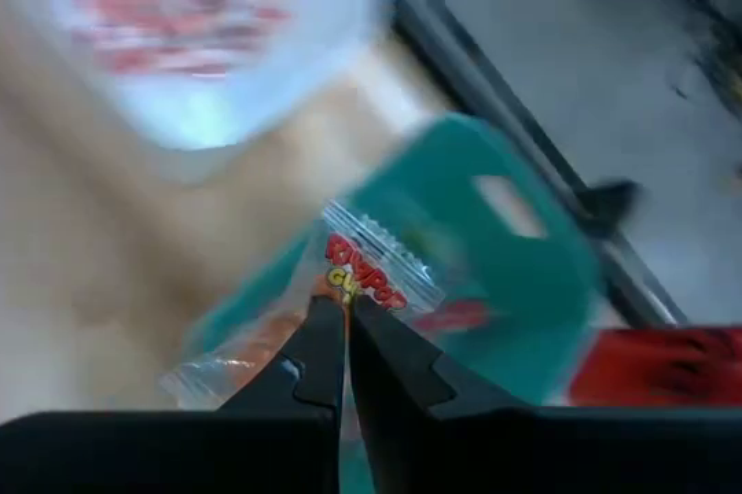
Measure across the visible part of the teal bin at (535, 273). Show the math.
Physical size ~ 14.5 cm
Edge pixels: (405, 150), (568, 366)
Apparent size = sqrt((568 - 405)**2 + (366 - 150)**2) = 271 px
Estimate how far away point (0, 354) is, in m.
0.214
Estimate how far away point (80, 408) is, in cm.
22.2
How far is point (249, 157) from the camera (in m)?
0.278
